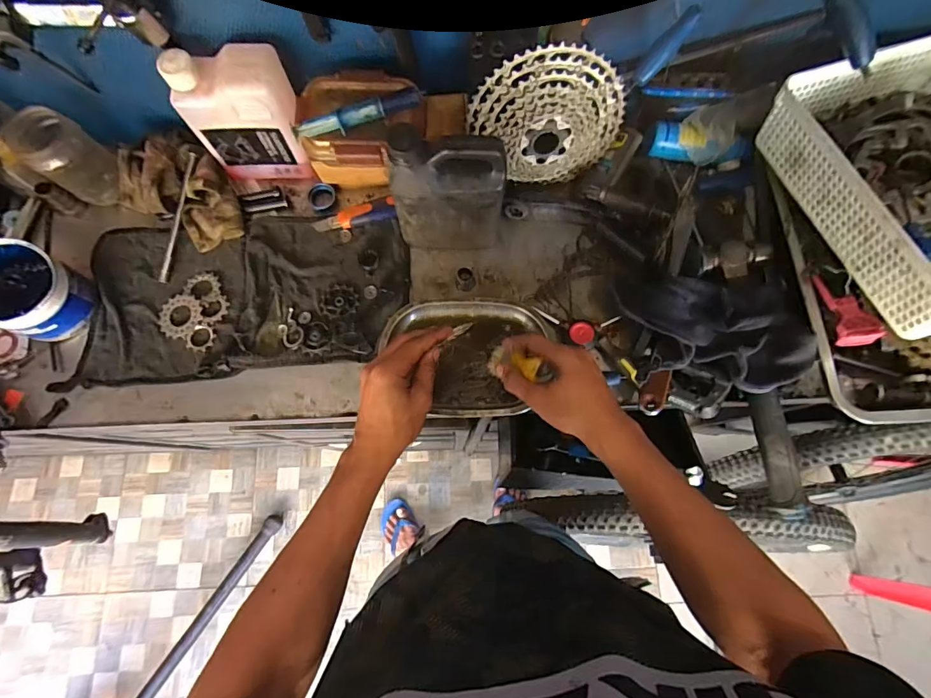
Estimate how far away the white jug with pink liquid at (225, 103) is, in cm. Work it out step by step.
Opposite edges: (159, 54), (313, 177)
Actual size ≈ 24.8 cm
Size in pixels = sqrt((313 - 159)^2 + (177 - 54)^2) = 197 px
Focal length ≈ 450 px
Distance = focal length * actual size / size in pixels = 450 * 24.8 / 197 = 56.6 cm
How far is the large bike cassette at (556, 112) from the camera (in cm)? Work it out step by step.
Opposite edges: (467, 112), (625, 112)
Actual size ≈ 19.4 cm
Size in pixels = 625 - 467 = 158 px
Distance = focal length * actual size / size in pixels = 450 * 19.4 / 158 = 55.3 cm
